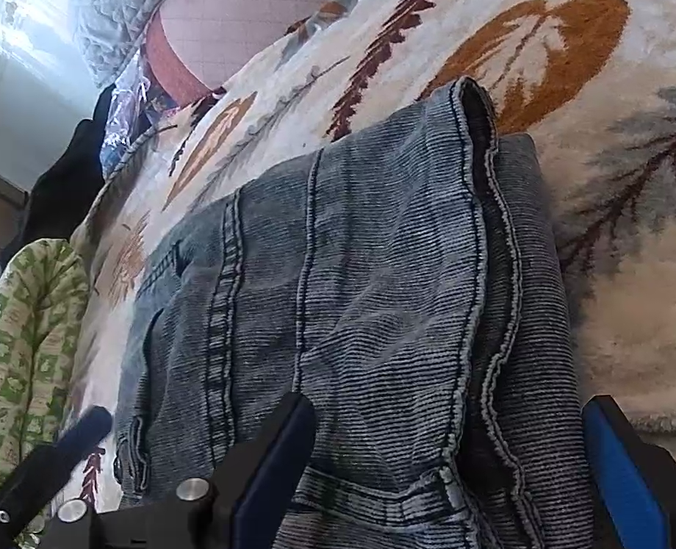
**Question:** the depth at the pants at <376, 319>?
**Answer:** 13.4 centimetres

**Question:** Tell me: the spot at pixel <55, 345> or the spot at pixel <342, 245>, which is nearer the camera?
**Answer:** The spot at pixel <342, 245>

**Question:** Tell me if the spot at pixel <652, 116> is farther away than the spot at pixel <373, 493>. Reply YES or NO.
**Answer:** YES

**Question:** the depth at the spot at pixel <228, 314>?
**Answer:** 16.9 centimetres

